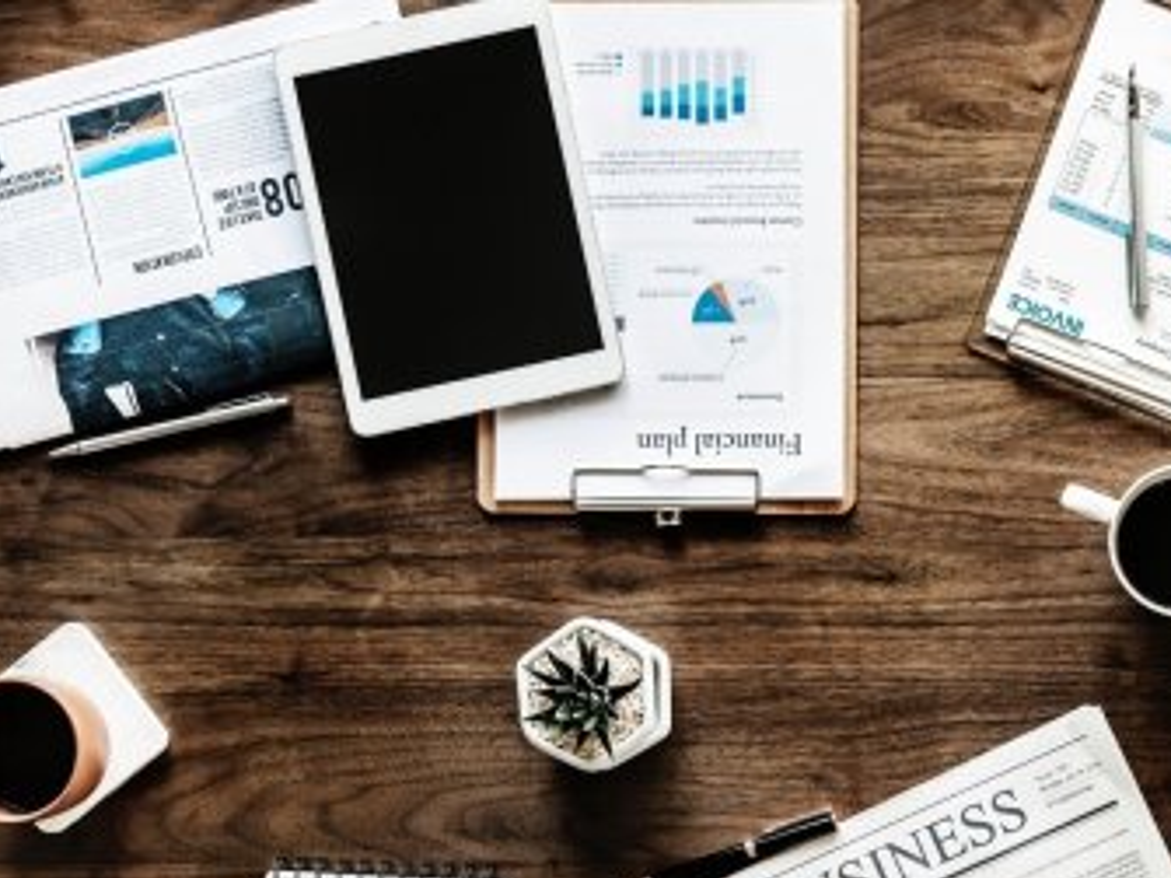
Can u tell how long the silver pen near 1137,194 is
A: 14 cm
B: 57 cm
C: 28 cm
A
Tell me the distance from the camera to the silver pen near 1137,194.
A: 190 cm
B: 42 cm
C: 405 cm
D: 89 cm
A
